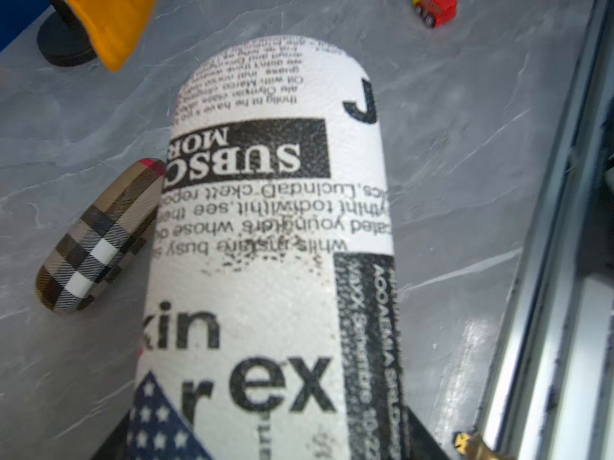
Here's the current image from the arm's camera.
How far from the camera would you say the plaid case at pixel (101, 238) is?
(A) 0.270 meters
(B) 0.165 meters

(A) 0.270 meters

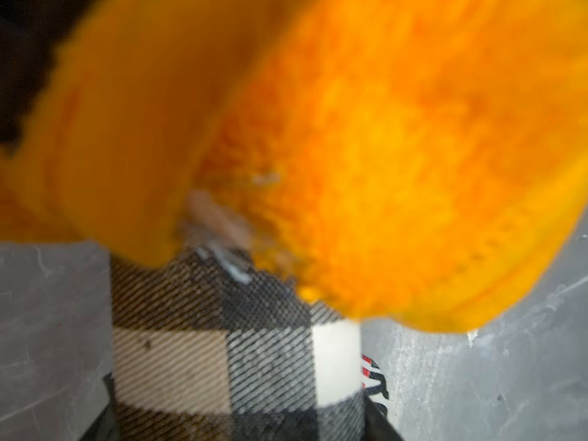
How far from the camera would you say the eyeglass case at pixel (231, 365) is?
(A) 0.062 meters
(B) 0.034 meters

(A) 0.062 meters

